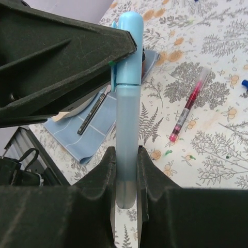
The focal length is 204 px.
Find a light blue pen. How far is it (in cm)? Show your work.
Pixel: (129, 104)
Edges: (124, 208), (128, 12)
Apparent size = √((128 - 124)² + (208 - 12)²) = 196 px
Actual size ≈ 11.5 cm
Depth = focal length × actual size / apparent size = 204 × 11.5 / 196 = 12.0 cm
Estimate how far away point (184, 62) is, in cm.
39.3
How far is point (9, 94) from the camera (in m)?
0.113
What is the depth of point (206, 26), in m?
0.401
